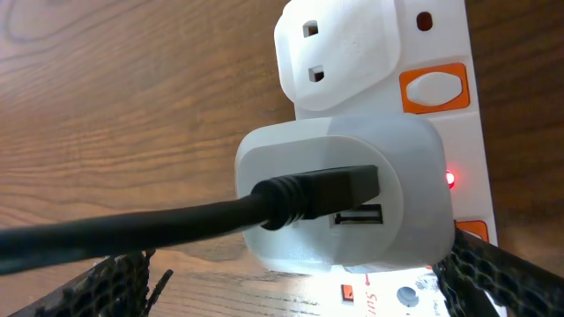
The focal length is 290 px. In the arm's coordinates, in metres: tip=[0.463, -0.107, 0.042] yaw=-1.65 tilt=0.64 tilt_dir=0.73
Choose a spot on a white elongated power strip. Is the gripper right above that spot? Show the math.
White elongated power strip: pixel (352, 53)
Where the gripper would land: (278, 262)
Error right in the image ≈ 0.018 m
Error up in the image ≈ 0.074 m
Image right, in the arm's axes = (cos(yaw), sin(yaw)) = (cos(-1.65), sin(-1.65)) = (-0.079, -0.997)
Image up, in the arm's axes = (-sin(yaw), cos(yaw)) = (0.997, -0.079)
Move = error right × image right + error up × image up = 0.018 × (-0.079, -0.997) + 0.074 × (0.997, -0.079) = (0.072, -0.024) m
Goal = tip + move = (0.463, -0.107) + (0.072, -0.024) = (0.535, -0.131) m
Distance to move = √(0.072² + (-0.024)²) = 0.076 m
Lined up (within 0.02 m)? 0.076 ≥ 0.02, so no
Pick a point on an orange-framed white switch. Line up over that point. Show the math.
Orange-framed white switch: pixel (434, 88)
Where the gripper would land: (278, 262)
Error right in the image ≈ 0.045 m
Error up in the image ≈ 0.059 m
Image right, in the arm's axes = (cos(yaw), sin(yaw)) = (cos(-1.65), sin(-1.65)) = (-0.079, -0.997)
Image up, in the arm's axes = (-sin(yaw), cos(yaw)) = (0.997, -0.079)
Move = error right × image right + error up × image up = 0.045 × (-0.079, -0.997) + 0.059 × (0.997, -0.079) = (0.055, -0.050) m
Goal = tip + move = (0.463, -0.107) + (0.055, -0.050) = (0.518, -0.157) m
Distance to move = √(0.055² + (-0.050)²) = 0.074 m
Lined up before moving (within 0.02 m)? 0.074 ≥ 0.02, so no
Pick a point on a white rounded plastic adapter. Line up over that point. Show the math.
White rounded plastic adapter: pixel (405, 150)
Where the gripper would land: (278, 262)
Error right in the image ≈ 0.039 m
Error up in the image ≈ 0.037 m
Image right, in the arm's axes = (cos(yaw), sin(yaw)) = (cos(-1.65), sin(-1.65)) = (-0.079, -0.997)
Image up, in the arm's axes = (-sin(yaw), cos(yaw)) = (0.997, -0.079)
Move = error right × image right + error up × image up = 0.039 × (-0.079, -0.997) + 0.037 × (0.997, -0.079) = (0.034, -0.042) m
Goal = tip + move = (0.463, -0.107) + (0.034, -0.042) = (0.497, -0.149) m
Distance to move = √(0.034² + (-0.042)²) = 0.054 m
Lined up before moving (within 0.02 m)? 0.054 ≥ 0.02, so no
